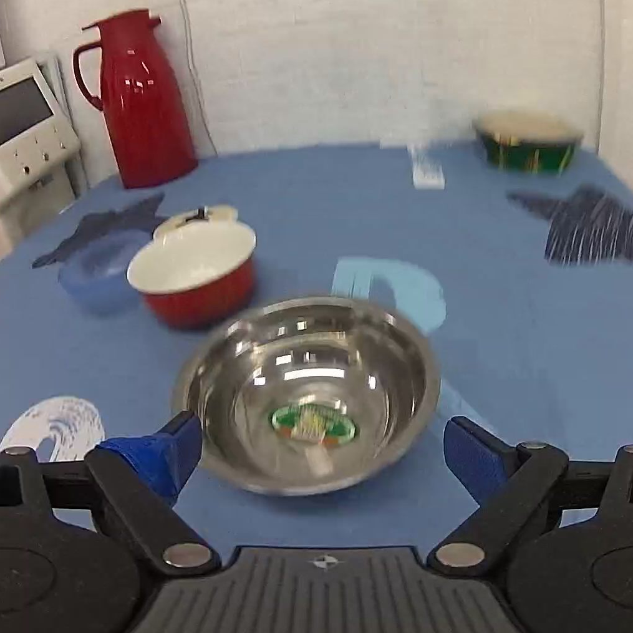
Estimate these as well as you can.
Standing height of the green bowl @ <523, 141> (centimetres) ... 5.0
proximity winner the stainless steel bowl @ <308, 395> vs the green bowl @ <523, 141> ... stainless steel bowl
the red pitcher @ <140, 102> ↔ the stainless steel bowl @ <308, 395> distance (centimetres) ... 58.5
